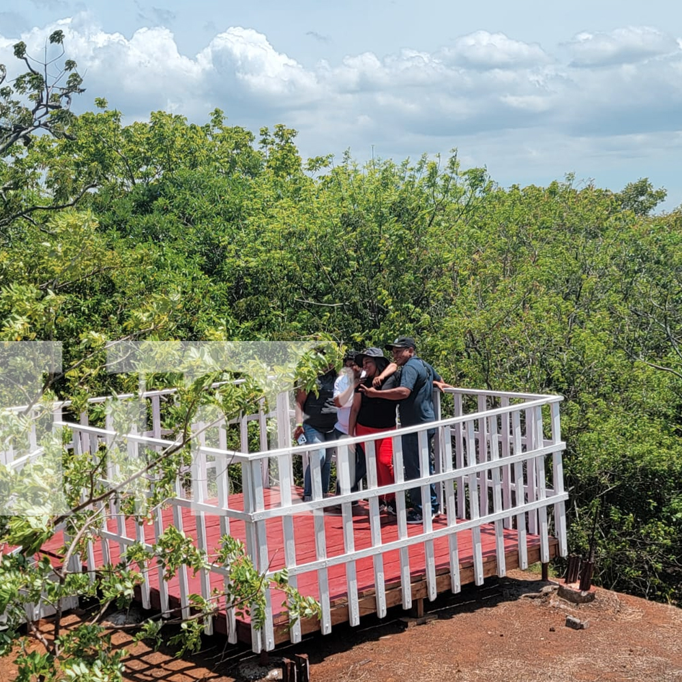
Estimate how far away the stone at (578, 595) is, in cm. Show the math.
Opposite edges: (557, 591), (594, 599)
Actual size ≈ 32.0 cm
Size in the image = √((594 − 557)² + (599 − 591)²) = 38 px
Focal length ≈ 950 px
Depth = focal length × actual size / size in the image = 950 × 32.0 / 38 = 800.0 cm
